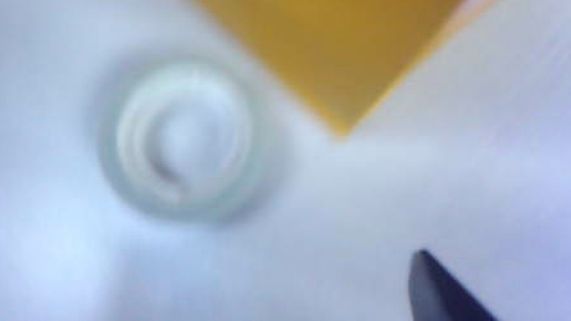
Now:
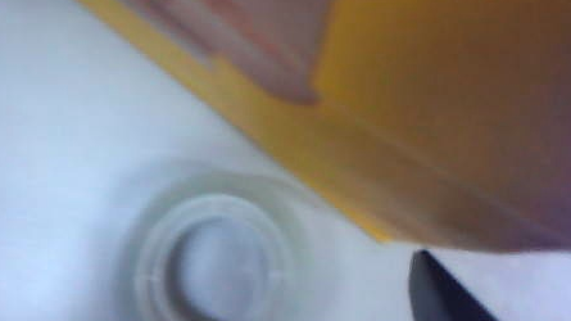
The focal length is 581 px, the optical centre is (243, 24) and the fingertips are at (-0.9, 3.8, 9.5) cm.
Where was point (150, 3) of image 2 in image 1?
out of view
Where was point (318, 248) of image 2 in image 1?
[281, 137]
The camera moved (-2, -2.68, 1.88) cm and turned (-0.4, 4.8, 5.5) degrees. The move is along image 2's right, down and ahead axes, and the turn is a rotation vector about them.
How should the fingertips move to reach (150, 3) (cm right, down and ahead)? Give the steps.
Same point in image 1: out of view, so can't triangulate
Estimated depth ≈ 9.9 cm
Right of the camera = (x - centre x) · depth / focal length = (150 - 243) · 9.9 / 581 = -1.6 cm
Down from the camera = (y - centre y) · depth / focal length = (3 - 24) · 9.9 / 581 = -0.4 cm
From the fingertips = (right, down, depth) - fingertips = (-1.6, -0.4, 9.9) - (-0.9, 3.8, 9.5) = (-0.7, -4.2, 0.4) cm
Between the fingers? no
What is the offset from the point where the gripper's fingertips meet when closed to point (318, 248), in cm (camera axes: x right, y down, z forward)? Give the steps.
Same point in image 1: (281, 137)
Lens distortion: small
Without the rotation = (281, 137) rotated by (0.4, -4.8, -5.5) degrees = (243, 131)
Parallax in y = 131 - 248 = -117 px
Pixels from centre = 131 - 24 = 107 px
Depth = (focal length · move down - pixels from centre · move ahead) / parallax = (581 · (-2.68) - 107 · 1.88) / (-117) = (-1557.08 - 201.16) / (-117) = -1758.24 / (-117) = 15.0 cm
Right of the camera = (x - centre x) · depth / focal length = (318 - 243) · 15.0 / 581 = 1.9 cm
Down from the camera = (y - centre y) · depth / focal length = (248 - 24) · 15.0 / 581 = 5.8 cm
From the fingertips = (right, down, depth) - fingertips = (1.9, 5.8, 15.0) - (-0.9, 3.8, 9.5) = (2.8, 2.0, 5.5) cm
Between the fingers? no
